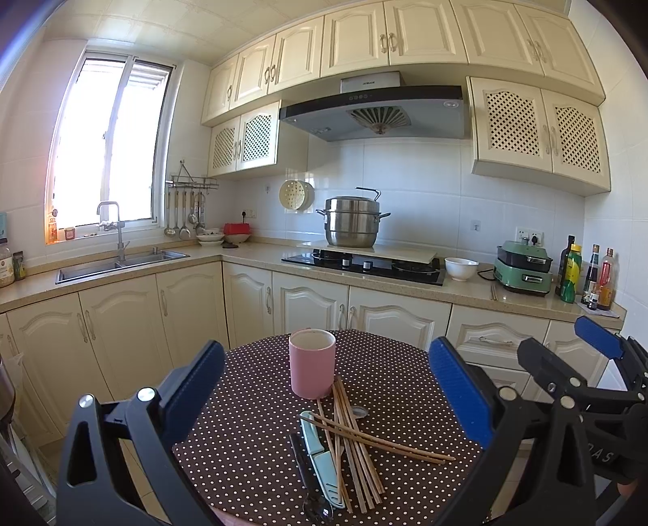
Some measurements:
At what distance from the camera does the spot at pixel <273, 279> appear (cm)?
About 117.3 cm
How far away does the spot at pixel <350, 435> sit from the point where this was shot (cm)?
About 29.8 cm
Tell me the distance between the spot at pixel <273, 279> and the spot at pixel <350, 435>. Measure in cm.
About 93.9 cm
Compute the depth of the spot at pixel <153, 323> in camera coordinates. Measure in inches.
About 39.3 in
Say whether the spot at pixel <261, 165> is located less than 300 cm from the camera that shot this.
Yes
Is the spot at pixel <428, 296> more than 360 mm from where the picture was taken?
Yes
